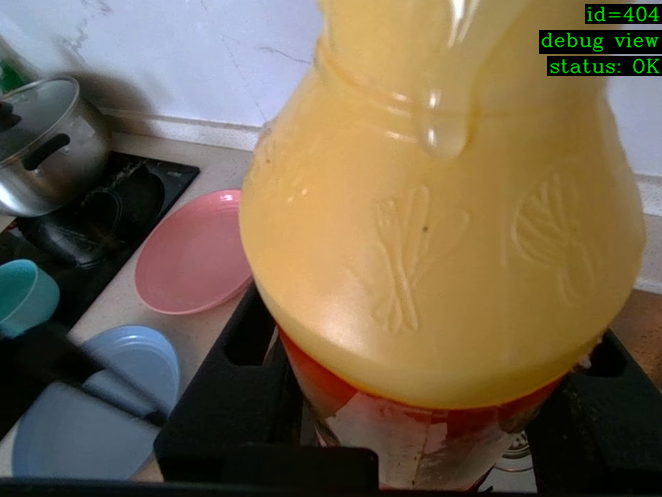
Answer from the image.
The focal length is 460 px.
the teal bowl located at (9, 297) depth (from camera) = 65.3 centimeters
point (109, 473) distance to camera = 47.3 centimeters
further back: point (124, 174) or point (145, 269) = point (124, 174)
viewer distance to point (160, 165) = 81.2 centimeters
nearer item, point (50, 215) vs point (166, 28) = point (166, 28)
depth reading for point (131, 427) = 50.6 centimeters
